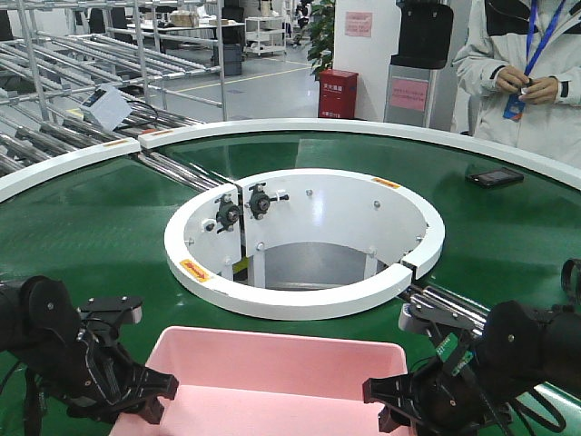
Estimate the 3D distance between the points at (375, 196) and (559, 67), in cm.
71.5
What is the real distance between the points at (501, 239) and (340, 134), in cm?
86.0
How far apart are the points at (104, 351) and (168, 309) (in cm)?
36.5
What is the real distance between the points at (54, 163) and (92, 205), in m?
0.268
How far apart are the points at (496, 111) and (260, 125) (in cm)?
84.5
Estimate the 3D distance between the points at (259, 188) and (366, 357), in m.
0.719
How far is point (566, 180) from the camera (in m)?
1.293
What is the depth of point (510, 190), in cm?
127.7
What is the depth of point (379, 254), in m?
1.280
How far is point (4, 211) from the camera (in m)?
1.144
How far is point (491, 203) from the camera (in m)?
1.211
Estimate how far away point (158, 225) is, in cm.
108.2
